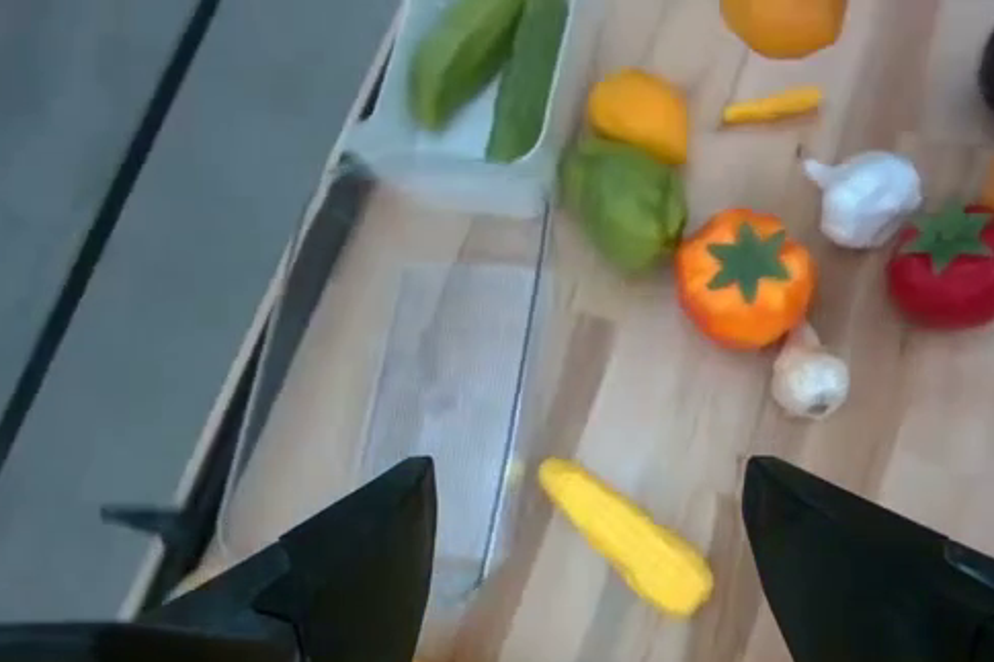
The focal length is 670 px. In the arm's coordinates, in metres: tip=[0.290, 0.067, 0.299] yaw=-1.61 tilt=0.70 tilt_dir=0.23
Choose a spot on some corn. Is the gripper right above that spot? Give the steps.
Corn: pixel (660, 566)
Going straight down, the gripper lands at: (660, 564)
Error right in the image ≈ 0.000 m
Error up in the image ≈ -0.002 m
Image right, in the arm's axes = (cos(yaw), sin(yaw)) = (cos(-1.61), sin(-1.61)) = (-0.039, -0.999)
Image up, in the arm's axes = (-sin(yaw), cos(yaw)) = (0.999, -0.039)
Move = error right × image right + error up × image up = 0.000 × (-0.039, -0.999) + (-0.002) × (0.999, -0.039) = (-0.002, 0.000) m
New position = tip + move = (0.290, 0.067) + (-0.002, 0.000) = (0.288, 0.067) m
Length of the move = √((-0.002)² + 0.000²) = 0.002 m
Lined up (within 0.02 m)? 0.002 < 0.02, so yes
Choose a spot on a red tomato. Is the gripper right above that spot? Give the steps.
Red tomato: pixel (962, 263)
Going straight down, the gripper lands at: (660, 564)
Error right in the image ≈ 0.165 m
Error up in the image ≈ 0.146 m
Image right, in the arm's axes = (cos(yaw), sin(yaw)) = (cos(-1.61), sin(-1.61)) = (-0.039, -0.999)
Image up, in the arm's axes = (-sin(yaw), cos(yaw)) = (0.999, -0.039)
Move = error right × image right + error up × image up = 0.165 × (-0.039, -0.999) + 0.146 × (0.999, -0.039) = (0.139, -0.171) m
New position = tip + move = (0.290, 0.067) + (0.139, -0.171) = (0.429, -0.104) m
Length of the move = √(0.139² + (-0.171)²) = 0.220 m
Lined up (within 0.02 m)? 0.220 ≥ 0.02, so no
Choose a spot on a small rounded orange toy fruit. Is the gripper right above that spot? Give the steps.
Small rounded orange toy fruit: pixel (742, 265)
Going straight down, the gripper lands at: (660, 564)
Error right in the image ≈ 0.057 m
Error up in the image ≈ 0.158 m
Image right, in the arm's axes = (cos(yaw), sin(yaw)) = (cos(-1.61), sin(-1.61)) = (-0.039, -0.999)
Image up, in the arm's axes = (-sin(yaw), cos(yaw)) = (0.999, -0.039)
Move = error right × image right + error up × image up = 0.057 × (-0.039, -0.999) + 0.158 × (0.999, -0.039) = (0.156, -0.063) m
New position = tip + move = (0.290, 0.067) + (0.156, -0.063) = (0.446, 0.004) m
Length of the move = √(0.156² + (-0.063)²) = 0.168 m
Lined up (within 0.02 m)? 0.168 ≥ 0.02, so no
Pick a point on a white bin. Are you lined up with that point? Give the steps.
White bin: pixel (433, 164)
Going straight down, the gripper lands at: (660, 564)
Error right in the image ≈ -0.120 m
Error up in the image ≈ 0.235 m
Image right, in the arm's axes = (cos(yaw), sin(yaw)) = (cos(-1.61), sin(-1.61)) = (-0.039, -0.999)
Image up, in the arm's axes = (-sin(yaw), cos(yaw)) = (0.999, -0.039)
Move = error right × image right + error up × image up = -0.120 × (-0.039, -0.999) + 0.235 × (0.999, -0.039) = (0.239, 0.111) m
New position = tip + move = (0.290, 0.067) + (0.239, 0.111) = (0.529, 0.178) m
Length of the move = √(0.239² + 0.111²) = 0.264 m
Lined up (within 0.02 m)? 0.264 ≥ 0.02, so no
